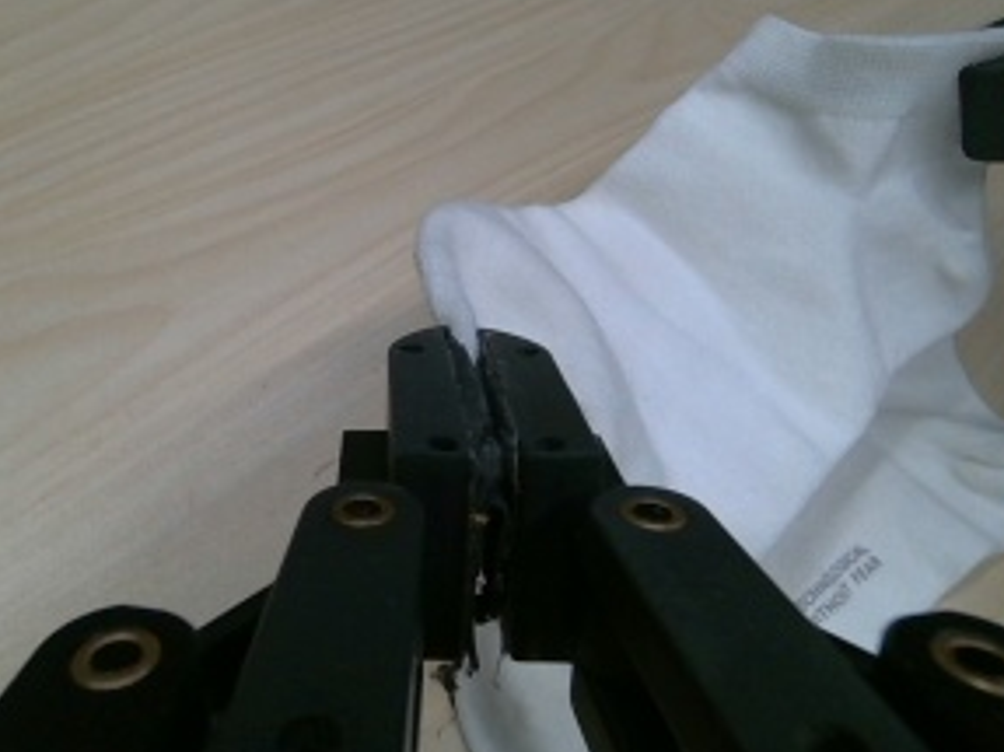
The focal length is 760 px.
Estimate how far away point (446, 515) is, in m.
0.08
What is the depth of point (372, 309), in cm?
20.5
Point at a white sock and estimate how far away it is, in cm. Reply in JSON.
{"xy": [746, 292], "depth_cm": 16.8}
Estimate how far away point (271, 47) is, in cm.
26.2
